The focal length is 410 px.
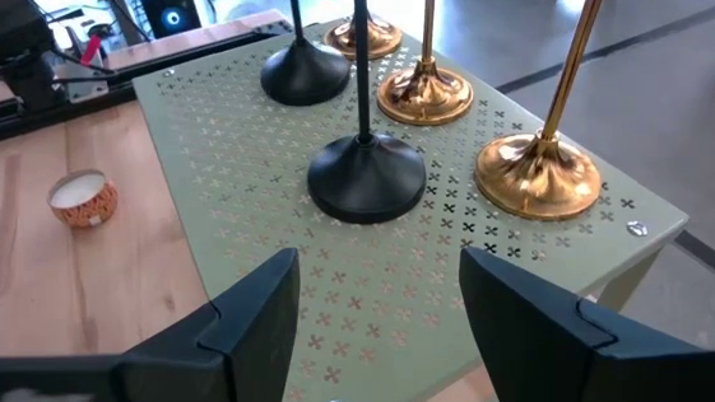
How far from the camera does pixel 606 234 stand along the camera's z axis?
0.21m

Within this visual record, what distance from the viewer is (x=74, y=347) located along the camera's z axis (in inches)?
13.21

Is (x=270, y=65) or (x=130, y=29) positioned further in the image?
(x=130, y=29)

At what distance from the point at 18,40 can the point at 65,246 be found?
0.901 ft

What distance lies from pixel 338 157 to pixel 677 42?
9.293 ft

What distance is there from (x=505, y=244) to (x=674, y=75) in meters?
2.48

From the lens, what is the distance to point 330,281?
19.6cm

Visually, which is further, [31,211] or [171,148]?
[31,211]

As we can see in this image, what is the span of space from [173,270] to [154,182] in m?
0.14

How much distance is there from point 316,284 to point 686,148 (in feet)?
6.73

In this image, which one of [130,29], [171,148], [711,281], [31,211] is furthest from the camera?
[130,29]

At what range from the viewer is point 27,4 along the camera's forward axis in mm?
480

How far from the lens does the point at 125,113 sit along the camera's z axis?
57.3 centimetres

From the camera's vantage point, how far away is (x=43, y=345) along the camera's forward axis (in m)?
0.34

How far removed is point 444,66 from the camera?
0.32 metres

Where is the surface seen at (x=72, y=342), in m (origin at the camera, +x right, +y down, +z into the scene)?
(-0.238, 0.119, 0.339)

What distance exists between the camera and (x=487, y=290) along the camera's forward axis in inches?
3.55

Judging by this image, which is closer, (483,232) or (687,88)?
(483,232)

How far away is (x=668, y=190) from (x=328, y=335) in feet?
5.95

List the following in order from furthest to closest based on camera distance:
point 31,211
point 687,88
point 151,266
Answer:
point 687,88 → point 31,211 → point 151,266

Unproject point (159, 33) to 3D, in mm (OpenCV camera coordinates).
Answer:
(-950, -806, 1966)

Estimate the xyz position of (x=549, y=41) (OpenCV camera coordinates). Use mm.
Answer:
(1103, -917, 2382)

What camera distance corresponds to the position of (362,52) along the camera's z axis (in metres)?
0.19
